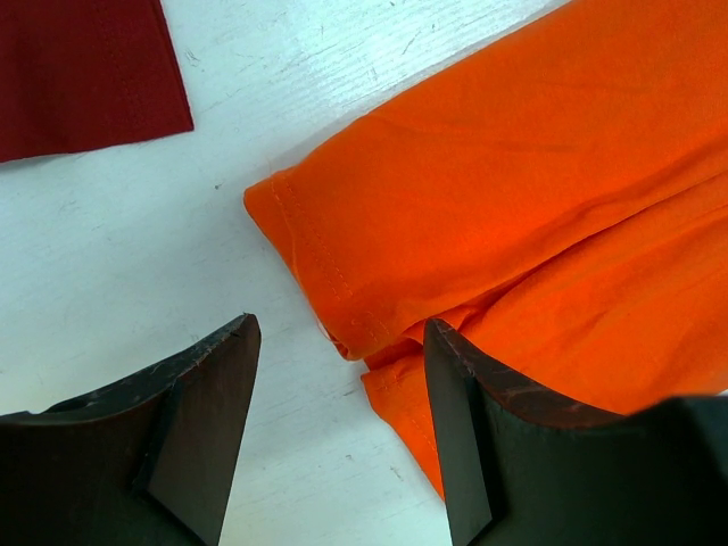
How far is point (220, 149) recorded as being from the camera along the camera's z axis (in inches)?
7.49

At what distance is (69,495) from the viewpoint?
0.059 meters

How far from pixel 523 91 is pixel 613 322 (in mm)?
120

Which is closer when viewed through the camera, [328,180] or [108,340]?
[328,180]

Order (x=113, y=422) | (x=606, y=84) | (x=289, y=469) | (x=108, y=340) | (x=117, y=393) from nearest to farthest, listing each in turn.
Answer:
(x=113, y=422) < (x=117, y=393) < (x=606, y=84) < (x=108, y=340) < (x=289, y=469)

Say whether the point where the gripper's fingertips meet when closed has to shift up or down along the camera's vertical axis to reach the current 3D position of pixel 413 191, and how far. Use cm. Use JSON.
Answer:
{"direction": "up", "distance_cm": 5.4}

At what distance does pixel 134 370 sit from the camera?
22.2cm

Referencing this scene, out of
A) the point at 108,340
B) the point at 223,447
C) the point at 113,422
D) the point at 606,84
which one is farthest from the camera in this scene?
the point at 108,340

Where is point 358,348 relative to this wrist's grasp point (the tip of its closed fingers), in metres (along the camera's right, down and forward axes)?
(0.007, 0.013, 0.037)

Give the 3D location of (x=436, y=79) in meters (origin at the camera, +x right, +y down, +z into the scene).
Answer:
(0.033, -0.080, 0.179)

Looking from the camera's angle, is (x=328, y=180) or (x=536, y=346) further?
(x=536, y=346)

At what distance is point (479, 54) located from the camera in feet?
0.586

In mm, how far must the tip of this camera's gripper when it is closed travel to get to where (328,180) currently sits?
71

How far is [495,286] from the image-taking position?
20.5 cm

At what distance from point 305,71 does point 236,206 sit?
64 millimetres

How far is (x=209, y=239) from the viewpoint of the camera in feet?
0.664

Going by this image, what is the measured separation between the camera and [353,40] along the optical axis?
17.9cm

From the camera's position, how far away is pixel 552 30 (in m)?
0.176

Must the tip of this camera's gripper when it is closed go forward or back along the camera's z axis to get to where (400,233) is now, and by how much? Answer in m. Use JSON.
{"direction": "forward", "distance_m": 0.051}

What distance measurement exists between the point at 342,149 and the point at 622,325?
162 millimetres

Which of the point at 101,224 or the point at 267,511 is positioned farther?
the point at 267,511

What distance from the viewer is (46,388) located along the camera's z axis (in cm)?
22.3

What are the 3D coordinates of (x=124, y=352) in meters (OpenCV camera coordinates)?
(-0.114, 0.037, 0.218)

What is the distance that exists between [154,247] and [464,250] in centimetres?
14.2

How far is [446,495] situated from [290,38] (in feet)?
0.564

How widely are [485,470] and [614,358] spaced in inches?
7.30

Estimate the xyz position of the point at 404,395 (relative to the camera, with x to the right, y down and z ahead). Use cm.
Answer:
(2.4, 5.8, 22.0)
